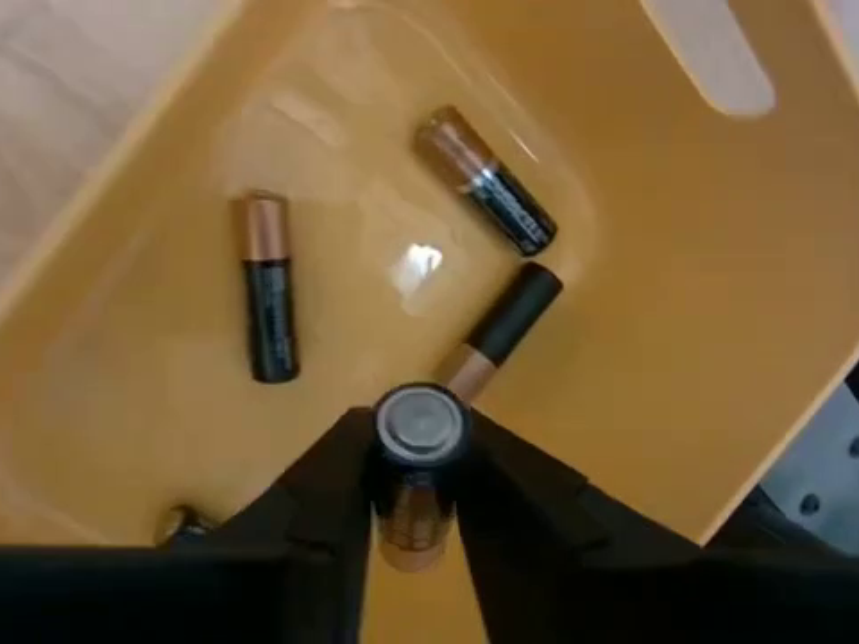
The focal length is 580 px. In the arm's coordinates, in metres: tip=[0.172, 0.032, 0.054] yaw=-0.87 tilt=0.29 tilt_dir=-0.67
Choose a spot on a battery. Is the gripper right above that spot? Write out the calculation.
Battery: at (419, 449)
Where the gripper would land: (334, 326)
Error right in the picture ≈ -0.009 m, ignoring height (the point only appears right of the landing spot because of the viewpoint)
Error up in the picture ≈ 0.009 m, ignoring height (the point only appears below the landing spot because of the viewpoint)
Picture right, in the arm's axes = (cos(yaw), sin(yaw)) = (cos(-0.87), sin(-0.87)) = (0.645, -0.764)
Picture up, in the arm's axes = (-sin(yaw), cos(yaw)) = (0.764, 0.645)
Move = error right × picture right + error up × picture up = -0.009 × (0.645, -0.764) + 0.009 × (0.764, 0.645) = (0.001, 0.013) m
Target = tip + move = (0.172, 0.032) + (0.001, 0.013) = (0.173, 0.045) m
Length of the move = √(0.001² + 0.013²) = 0.013 m
Lined up (within 0.02 m)? 0.013 < 0.02, so yes
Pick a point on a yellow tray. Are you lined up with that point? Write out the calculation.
Yellow tray: at (714, 305)
Where the gripper would land: (334, 326)
Error right in the picture ≈ 0.083 m
Error up in the picture ≈ 0.014 m
Picture right, in the arm's axes = (cos(yaw), sin(yaw)) = (cos(-0.87), sin(-0.87)) = (0.645, -0.764)
Picture up, in the arm's axes = (-sin(yaw), cos(yaw)) = (0.764, 0.645)
Move = error right × picture right + error up × picture up = 0.083 × (0.645, -0.764) + 0.014 × (0.764, 0.645) = (0.064, -0.054) m
Target = tip + move = (0.172, 0.032) + (0.064, -0.054) = (0.236, -0.022) m
Length of the move = √(0.064² + (-0.054)²) = 0.084 m
Lined up (within 0.02 m)? 0.084 ≥ 0.02, so no
